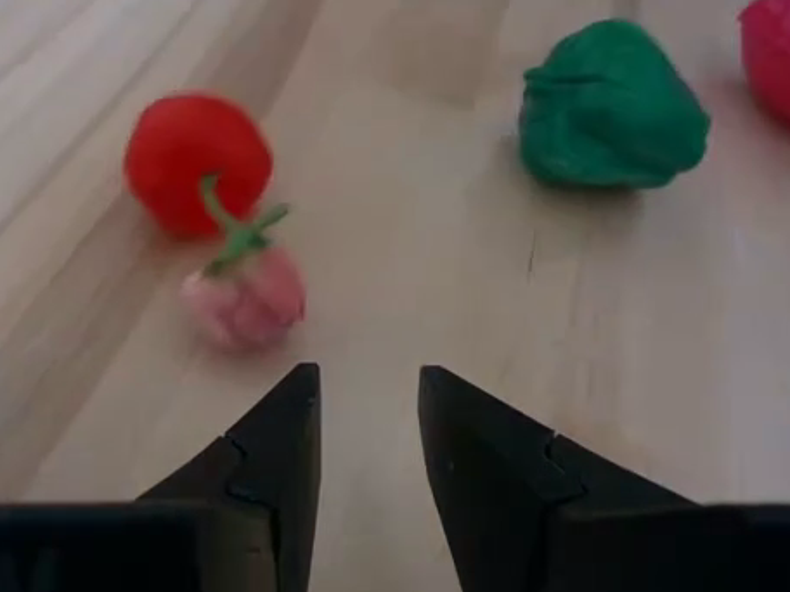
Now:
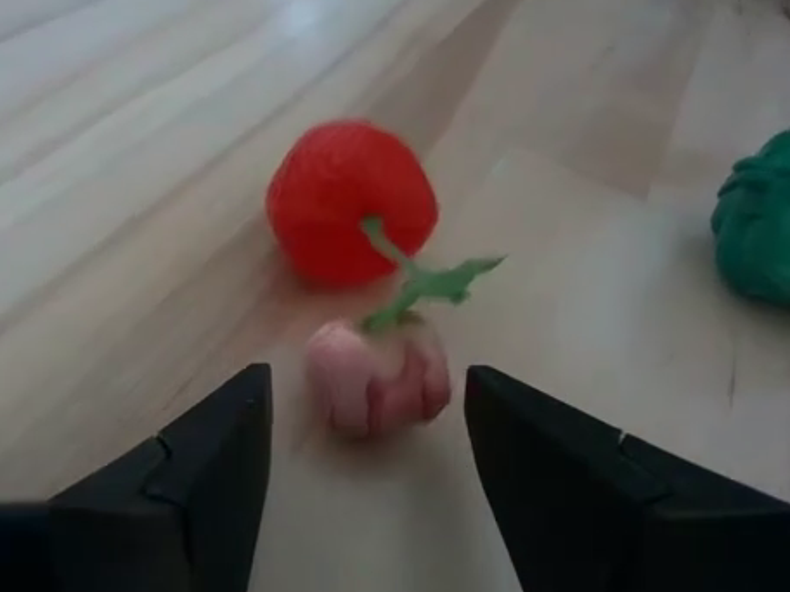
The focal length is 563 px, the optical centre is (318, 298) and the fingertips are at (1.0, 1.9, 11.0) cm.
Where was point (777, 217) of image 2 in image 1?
[552, 118]
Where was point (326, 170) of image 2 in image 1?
[165, 142]
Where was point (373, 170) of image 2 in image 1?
[207, 136]
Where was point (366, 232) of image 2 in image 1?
[202, 194]
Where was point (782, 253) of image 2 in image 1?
[557, 148]
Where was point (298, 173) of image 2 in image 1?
[143, 148]
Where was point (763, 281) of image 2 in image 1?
[548, 172]
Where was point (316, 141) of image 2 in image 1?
[155, 117]
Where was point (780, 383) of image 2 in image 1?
[570, 253]
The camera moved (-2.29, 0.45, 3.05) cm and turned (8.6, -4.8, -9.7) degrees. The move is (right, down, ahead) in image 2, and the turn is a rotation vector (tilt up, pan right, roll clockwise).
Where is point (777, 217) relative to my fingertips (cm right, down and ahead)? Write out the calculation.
Same point in image 1: (552, 118)
Lens distortion: small
Without the rotation = (552, 118) rotated by (-8.6, 4.8, 9.7) degrees = (622, 248)
Parallax in x = 622 - 777 = -155 px
Pixels from centre = 622 - 318 = 304 px
Depth = (focal length * move right - pixels from centre * move ahead) / parallax = (563 * (-2.29) - 304 * 3.05) / (-155) = (-1289.27 - 927.2) / (-155) = -2216.47 / (-155) = 14.3 cm
Right of the camera = (x - centre x) * depth / focal length = (777 - 318) * 14.3 / 563 = 11.7 cm
Down from the camera = (y - centre y) * depth / focal length = (217 - 298) * 14.3 / 563 = -2.1 cm
From the fingertips = (right, down, depth) - fingertips = (11.7, -2.1, 14.3) - (1.0, 1.9, 11.0) = (10.7, -4.0, 3.3) cm
Between the fingers? no
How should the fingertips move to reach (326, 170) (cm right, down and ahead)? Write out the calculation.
Same point in image 1: (165, 142)
Lens distortion: small
Without the rotation = (165, 142) rotated by (-8.6, 4.8, 9.7) degrees = (238, 213)
Parallax in x = 238 - 326 = -88 px
Pixels from centre = 238 - 318 = -80 px
Depth = (focal length * move right - pixels from centre * move ahead) / parallax = (563 * (-2.29) - (-80) * 3.05) / (-88) = (-1289.27 - (-244)) / (-88) = -1045.27 / (-88) = 11.9 cm
Right of the camera = (x - centre x) * depth / focal length = (326 - 318) * 11.9 / 563 = 0.2 cm
Down from the camera = (y - centre y) * depth / focal length = (170 - 298) * 11.9 / 563 = -2.7 cm
From the fingertips = (right, down, depth) - fingertips = (0.2, -2.7, 11.9) - (1.0, 1.9, 11.0) = (-0.8, -4.6, 0.9) cm
Between the fingers? no
